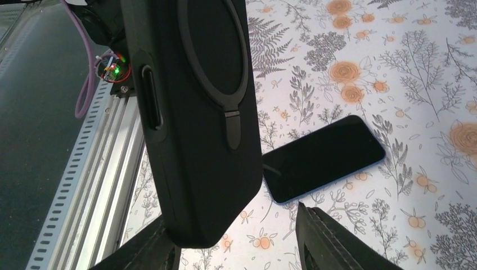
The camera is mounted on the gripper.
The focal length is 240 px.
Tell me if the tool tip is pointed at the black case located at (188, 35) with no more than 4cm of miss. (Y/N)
N.
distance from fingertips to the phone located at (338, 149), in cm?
Approximately 24.2cm.
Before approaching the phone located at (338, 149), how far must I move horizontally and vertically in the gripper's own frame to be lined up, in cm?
11.8cm right; 7.2cm down.
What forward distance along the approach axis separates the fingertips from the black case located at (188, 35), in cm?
Approximately 1.7cm.
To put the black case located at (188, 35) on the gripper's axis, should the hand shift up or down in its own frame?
Up.
